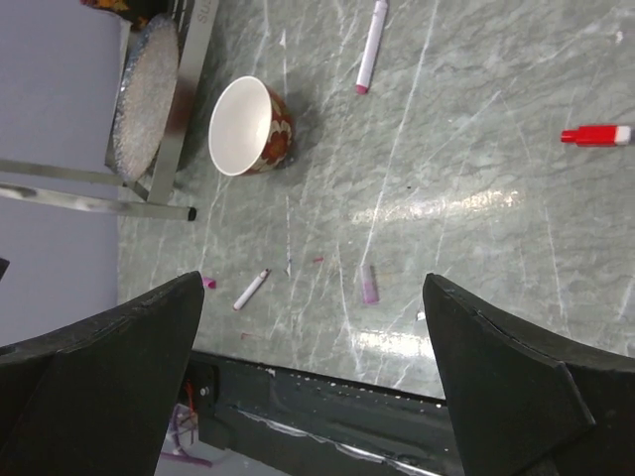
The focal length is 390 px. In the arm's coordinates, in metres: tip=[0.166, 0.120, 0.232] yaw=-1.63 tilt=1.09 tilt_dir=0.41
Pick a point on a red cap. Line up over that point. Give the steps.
Red cap: pixel (587, 136)
Going straight down, the gripper lands at: (501, 267)
Error right in the image ≈ 0.063 m
Error up in the image ≈ 0.095 m
Image right, in the arm's axes = (cos(yaw), sin(yaw)) = (cos(-1.63), sin(-1.63)) = (-0.059, -0.998)
Image up, in the arm's axes = (-sin(yaw), cos(yaw)) = (0.998, -0.059)
Move = error right * image right + error up * image up = 0.063 * (-0.059, -0.998) + 0.095 * (0.998, -0.059) = (0.091, -0.068) m
New position = tip + move = (0.166, 0.120) + (0.091, -0.068) = (0.257, 0.052) m
Distance to move = sqrt(0.091^2 + (-0.068)^2) = 0.114 m
Lined up before moving (within 0.02 m)? 0.114 >= 0.02, so no
